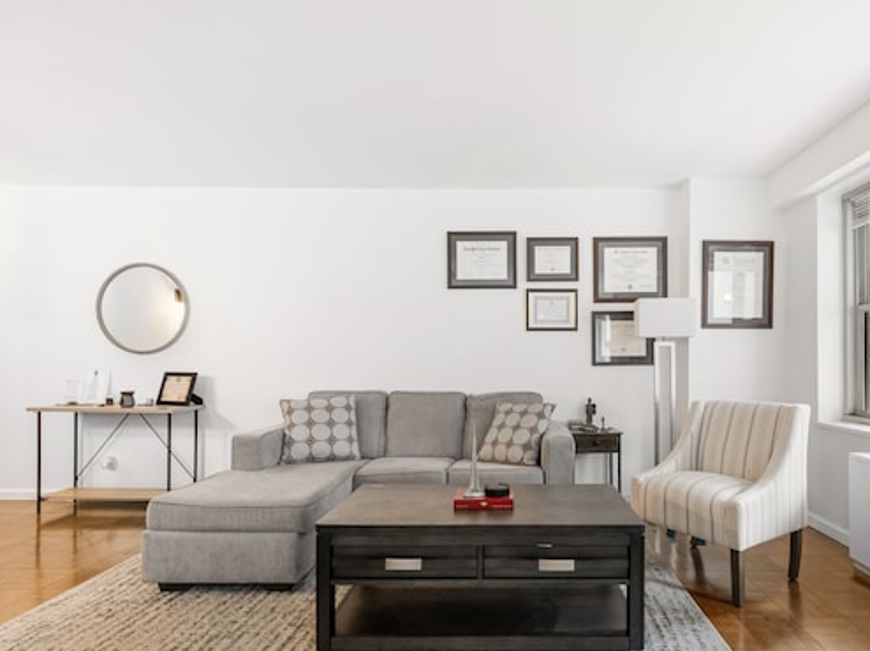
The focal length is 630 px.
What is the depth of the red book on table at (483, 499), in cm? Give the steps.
Edges: (452, 501), (514, 500)
Physical size ≈ 25.6 cm
Size in pixels = √((514 − 452)² + (501 − 500)²) = 62 px
Depth = focal length × physical size ÷ size in pixels = 630 × 25.6 ÷ 62 = 260.1 cm
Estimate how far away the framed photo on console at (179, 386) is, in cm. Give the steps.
Edges: (156, 403), (197, 373)
Physical size ≈ 37.6 cm
Size in pixels = √((197 − 156)² + (403 − 373)²) = 51 px
Depth = focal length × physical size ÷ size in pixels = 630 × 37.6 ÷ 51 = 464.5 cm
